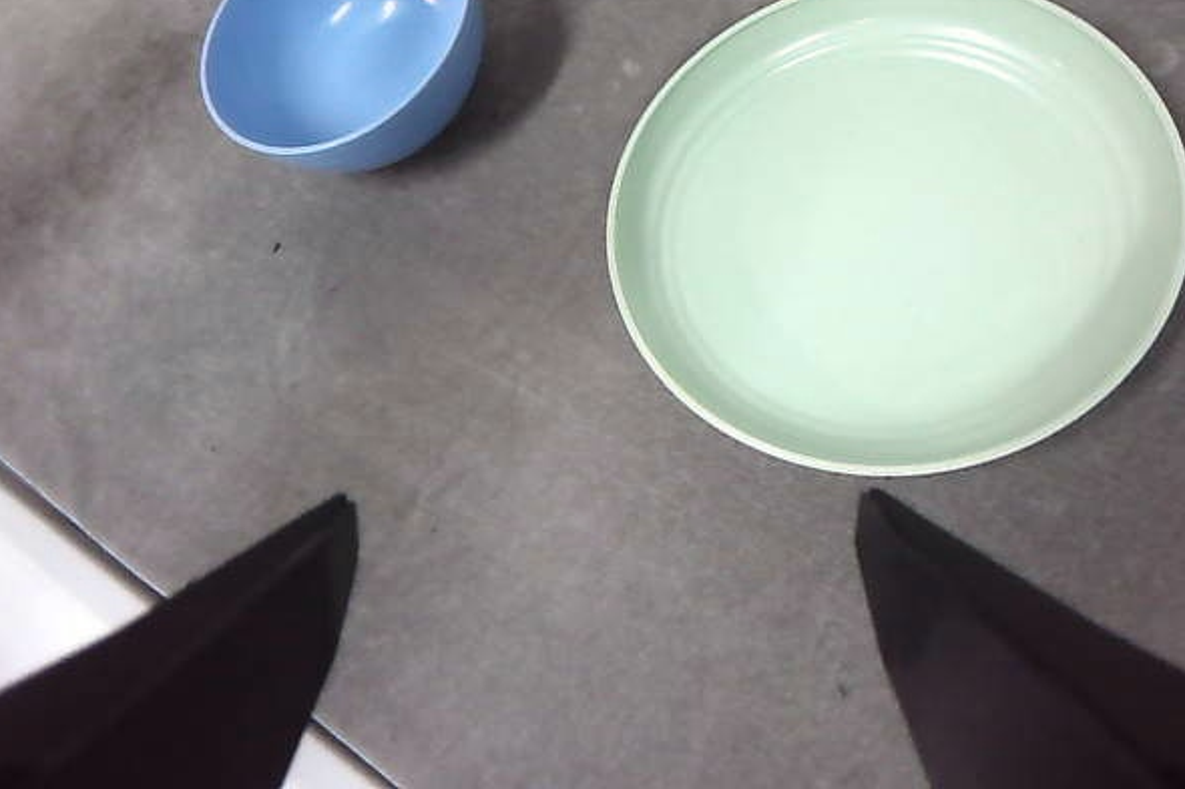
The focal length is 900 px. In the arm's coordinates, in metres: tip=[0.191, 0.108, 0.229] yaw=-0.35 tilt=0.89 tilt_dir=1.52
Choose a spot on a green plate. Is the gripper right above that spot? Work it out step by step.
Green plate: pixel (900, 211)
Where the gripper would land: (818, 667)
Offset right in the picture ≈ 0.048 m
Offset up in the picture ≈ 0.160 m
Picture right, in the arm's axes = (cos(yaw), sin(yaw)) = (cos(-0.35), sin(-0.35)) = (0.939, -0.343)
Picture up, in the arm's axes = (-sin(yaw), cos(yaw)) = (0.343, 0.939)
Move = offset right × picture right + offset up × picture up = 0.048 × (0.939, -0.343) + 0.160 × (0.343, 0.939) = (0.100, 0.134) m
Goal = tip + move = (0.191, 0.108) + (0.100, 0.134) = (0.291, 0.242) m
Distance to move = √(0.100² + 0.134²) = 0.167 m
Lined up (within 0.02 m)? 0.167 ≥ 0.02, so no
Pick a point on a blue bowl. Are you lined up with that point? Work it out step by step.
Blue bowl: pixel (342, 47)
Where the gripper would land: (818, 667)
Offset right in the picture ≈ -0.205 m
Offset up in the picture ≈ 0.293 m
Picture right, in the arm's axes = (cos(yaw), sin(yaw)) = (cos(-0.35), sin(-0.35)) = (0.939, -0.343)
Picture up, in the arm's axes = (-sin(yaw), cos(yaw)) = (0.343, 0.939)
Move = offset right × picture right + offset up × picture up = -0.205 × (0.939, -0.343) + 0.293 × (0.343, 0.939) = (-0.092, 0.345) m
Goal = tip + move = (0.191, 0.108) + (-0.092, 0.345) = (0.099, 0.453) m
Distance to move = √((-0.092)² + 0.345²) = 0.357 m
Lined up (within 0.02 m)? 0.357 ≥ 0.02, so no
